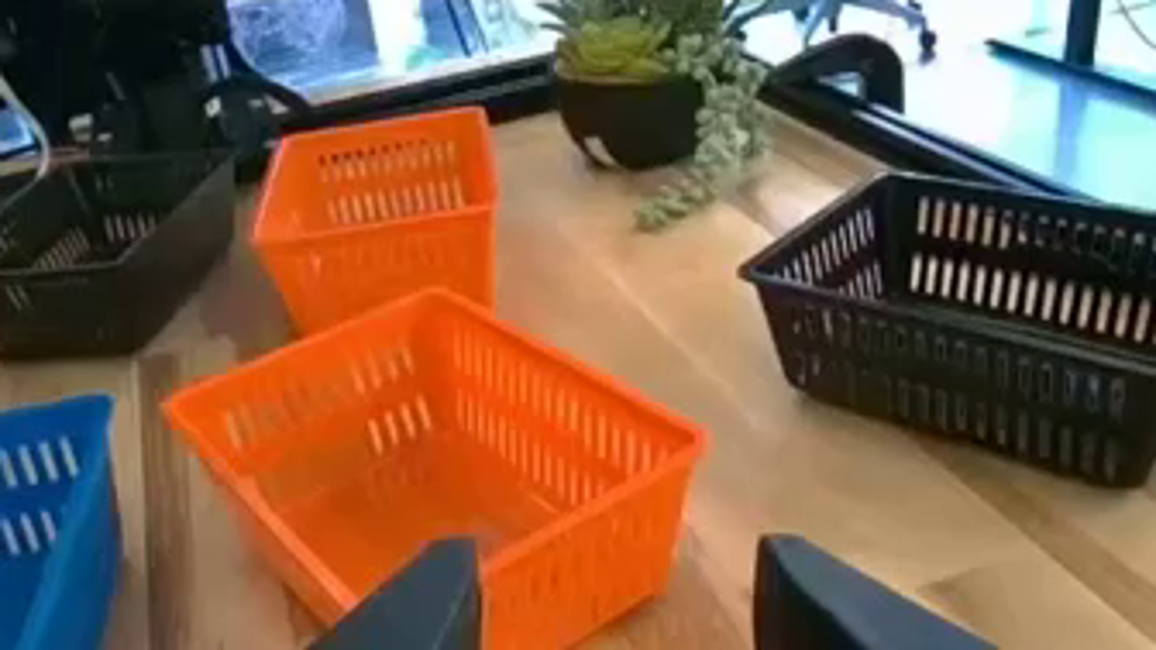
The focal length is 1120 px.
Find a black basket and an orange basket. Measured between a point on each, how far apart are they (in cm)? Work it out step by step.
Black basket: pixel (1020, 273), depth ≈ 44.6 cm
Orange basket: pixel (407, 435), depth ≈ 43.1 cm
Gap in the image plane ≈ 25.2 cm
Depth gap = 44.6 − 43.1 = 1.5 cm
Total distance = √(gap in the image plane² + depth gap²) = √(25.2² + 1.5²) = 25.2 cm
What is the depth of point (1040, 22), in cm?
369.5
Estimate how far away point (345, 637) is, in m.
0.080
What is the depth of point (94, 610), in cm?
35.1
